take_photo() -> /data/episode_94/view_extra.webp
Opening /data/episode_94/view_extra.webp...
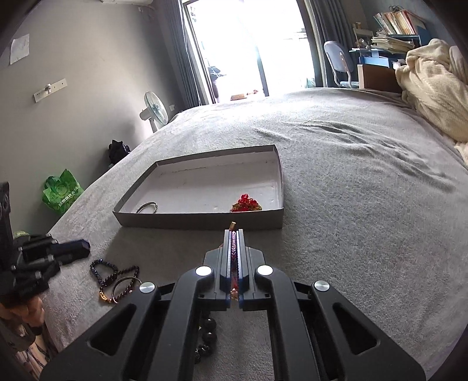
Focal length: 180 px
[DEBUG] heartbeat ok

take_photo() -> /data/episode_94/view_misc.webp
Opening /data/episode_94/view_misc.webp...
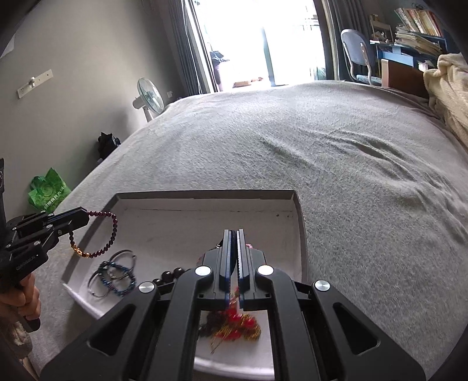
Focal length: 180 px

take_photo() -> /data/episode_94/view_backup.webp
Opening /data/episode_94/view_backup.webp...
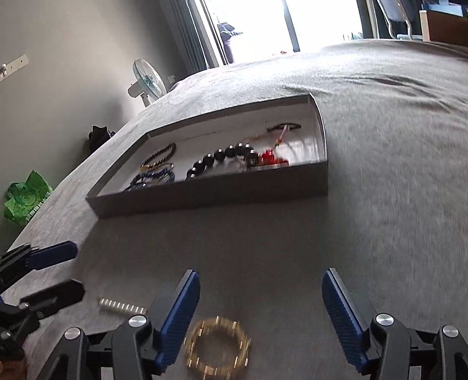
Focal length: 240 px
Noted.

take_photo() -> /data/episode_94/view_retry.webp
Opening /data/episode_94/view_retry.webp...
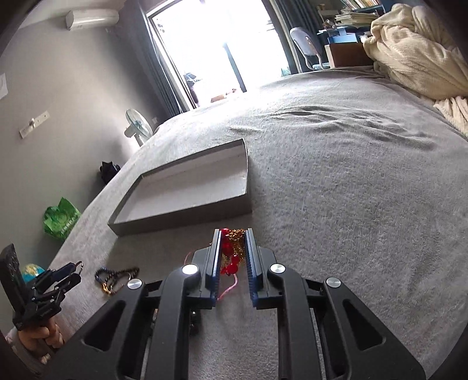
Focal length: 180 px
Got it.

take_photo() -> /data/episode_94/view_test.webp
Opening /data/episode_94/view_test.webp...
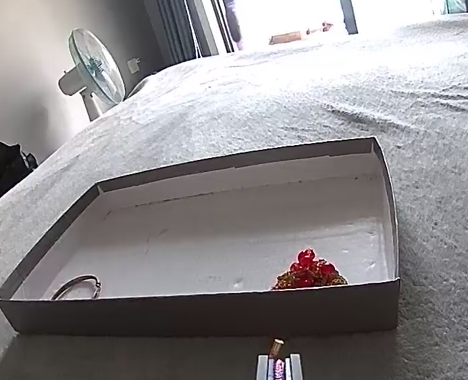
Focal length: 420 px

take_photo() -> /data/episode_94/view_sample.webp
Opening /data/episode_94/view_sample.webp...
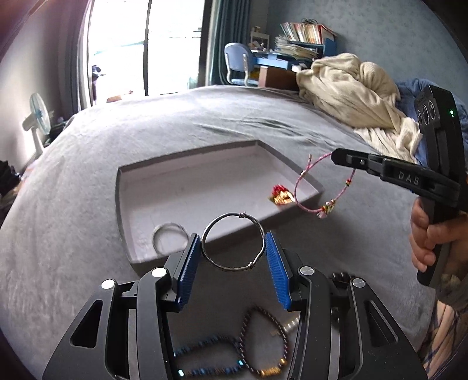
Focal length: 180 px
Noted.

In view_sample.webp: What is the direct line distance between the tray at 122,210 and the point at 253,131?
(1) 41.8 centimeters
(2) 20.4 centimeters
(1) 41.8 centimeters
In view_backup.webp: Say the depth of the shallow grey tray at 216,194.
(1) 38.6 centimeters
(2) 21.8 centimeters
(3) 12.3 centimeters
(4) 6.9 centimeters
(2) 21.8 centimeters
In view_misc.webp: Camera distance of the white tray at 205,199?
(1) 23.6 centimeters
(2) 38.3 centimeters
(1) 23.6 centimeters
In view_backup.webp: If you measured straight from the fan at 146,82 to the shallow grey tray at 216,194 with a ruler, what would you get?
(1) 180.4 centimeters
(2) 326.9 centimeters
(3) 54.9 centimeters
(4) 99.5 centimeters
(1) 180.4 centimeters
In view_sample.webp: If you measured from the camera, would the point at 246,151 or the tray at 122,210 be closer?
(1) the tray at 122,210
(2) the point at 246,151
(1) the tray at 122,210
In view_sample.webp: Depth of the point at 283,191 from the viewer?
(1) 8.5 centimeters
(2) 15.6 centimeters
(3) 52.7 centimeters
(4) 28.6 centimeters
(4) 28.6 centimeters
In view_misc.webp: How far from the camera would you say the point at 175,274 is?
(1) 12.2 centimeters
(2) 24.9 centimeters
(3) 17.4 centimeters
(3) 17.4 centimeters
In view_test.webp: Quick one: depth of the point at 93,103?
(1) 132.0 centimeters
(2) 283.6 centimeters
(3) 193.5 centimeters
(3) 193.5 centimeters
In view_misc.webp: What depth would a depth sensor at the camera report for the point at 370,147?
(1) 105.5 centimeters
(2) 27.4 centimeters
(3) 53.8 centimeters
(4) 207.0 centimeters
(2) 27.4 centimeters
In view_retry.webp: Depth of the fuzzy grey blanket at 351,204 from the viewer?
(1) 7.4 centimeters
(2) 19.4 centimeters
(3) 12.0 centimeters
(2) 19.4 centimeters
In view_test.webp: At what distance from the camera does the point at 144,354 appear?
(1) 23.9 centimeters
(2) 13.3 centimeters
(1) 23.9 centimeters
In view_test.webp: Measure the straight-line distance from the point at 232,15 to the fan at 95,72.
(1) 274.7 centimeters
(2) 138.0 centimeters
(2) 138.0 centimeters
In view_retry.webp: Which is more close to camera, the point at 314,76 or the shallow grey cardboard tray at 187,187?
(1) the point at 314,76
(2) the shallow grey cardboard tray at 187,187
(2) the shallow grey cardboard tray at 187,187
